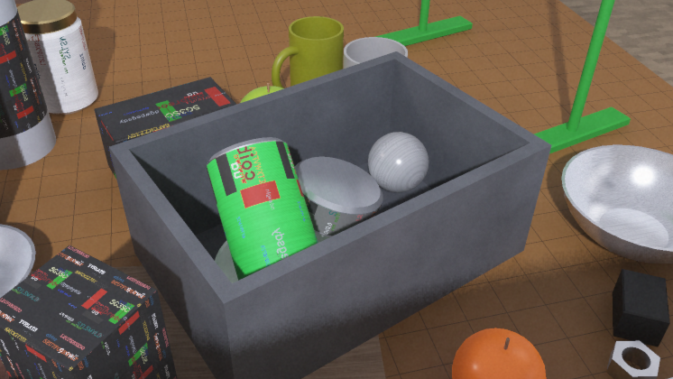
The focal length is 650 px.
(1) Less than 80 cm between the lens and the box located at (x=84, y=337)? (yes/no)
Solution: yes
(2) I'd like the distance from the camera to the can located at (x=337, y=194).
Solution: ~56.4 cm
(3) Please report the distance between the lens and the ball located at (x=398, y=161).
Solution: ~58.4 cm
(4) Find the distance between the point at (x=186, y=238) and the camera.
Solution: ~44.4 cm
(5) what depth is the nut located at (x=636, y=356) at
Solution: ~51.2 cm
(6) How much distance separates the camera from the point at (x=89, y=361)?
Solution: ~37.0 cm
